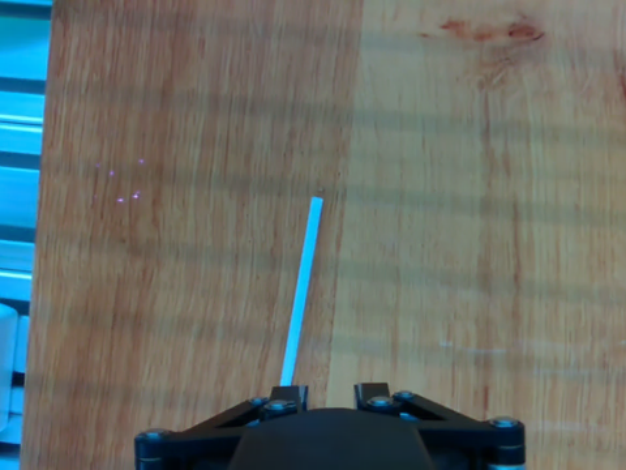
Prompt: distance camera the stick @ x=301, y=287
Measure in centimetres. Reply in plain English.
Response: Looking through the camera, the stick @ x=301, y=287 is about 31.2 centimetres away.

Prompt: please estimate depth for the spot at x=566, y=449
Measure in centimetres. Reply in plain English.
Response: In this image, the depth of the spot at x=566, y=449 is roughly 30.3 centimetres.

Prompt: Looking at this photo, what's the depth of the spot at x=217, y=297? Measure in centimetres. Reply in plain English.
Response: The z-distance from the camera to the spot at x=217, y=297 is 31.7 centimetres.

